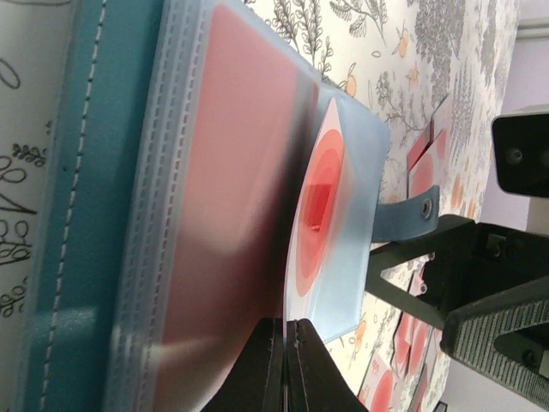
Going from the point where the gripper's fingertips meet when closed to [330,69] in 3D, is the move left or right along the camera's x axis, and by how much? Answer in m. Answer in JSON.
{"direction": "right", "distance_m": 0.018}

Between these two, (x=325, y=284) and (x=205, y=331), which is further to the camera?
(x=325, y=284)

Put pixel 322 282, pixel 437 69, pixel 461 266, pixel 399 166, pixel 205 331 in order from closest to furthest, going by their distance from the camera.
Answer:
pixel 205 331 → pixel 322 282 → pixel 461 266 → pixel 399 166 → pixel 437 69

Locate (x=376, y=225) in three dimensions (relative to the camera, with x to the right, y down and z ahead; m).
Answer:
(0.049, 0.009, 0.178)

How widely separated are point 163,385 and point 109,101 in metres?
0.059

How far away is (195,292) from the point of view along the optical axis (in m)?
0.083

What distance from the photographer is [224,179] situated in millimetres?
85

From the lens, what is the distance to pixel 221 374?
96 millimetres

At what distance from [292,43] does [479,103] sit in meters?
0.404

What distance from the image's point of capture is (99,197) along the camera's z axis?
68mm

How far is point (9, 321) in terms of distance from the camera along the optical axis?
0.212 ft

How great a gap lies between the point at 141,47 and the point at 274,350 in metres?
0.065

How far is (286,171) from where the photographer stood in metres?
0.108

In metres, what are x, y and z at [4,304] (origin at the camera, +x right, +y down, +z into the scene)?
(-0.046, 0.017, 0.064)

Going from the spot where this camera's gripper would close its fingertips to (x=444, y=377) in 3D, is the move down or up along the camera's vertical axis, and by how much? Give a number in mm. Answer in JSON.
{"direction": "down", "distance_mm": 254}

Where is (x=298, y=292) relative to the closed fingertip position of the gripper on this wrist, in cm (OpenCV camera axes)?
(0.5, -0.7, 2.3)

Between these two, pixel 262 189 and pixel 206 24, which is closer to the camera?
pixel 206 24

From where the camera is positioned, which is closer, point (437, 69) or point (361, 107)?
point (361, 107)

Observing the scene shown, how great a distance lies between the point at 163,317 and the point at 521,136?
0.604 feet

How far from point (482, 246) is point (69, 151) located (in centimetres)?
21.4

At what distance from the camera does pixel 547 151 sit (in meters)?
0.169

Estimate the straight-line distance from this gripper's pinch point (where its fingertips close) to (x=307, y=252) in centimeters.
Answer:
3.3

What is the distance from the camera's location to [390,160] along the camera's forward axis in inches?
8.40

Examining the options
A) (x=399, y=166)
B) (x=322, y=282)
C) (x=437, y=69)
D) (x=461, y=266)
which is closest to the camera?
(x=322, y=282)

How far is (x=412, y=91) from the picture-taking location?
0.731ft

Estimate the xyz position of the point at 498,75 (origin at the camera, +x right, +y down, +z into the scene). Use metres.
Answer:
(0.330, -0.191, 0.537)

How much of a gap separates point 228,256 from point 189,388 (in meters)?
0.032
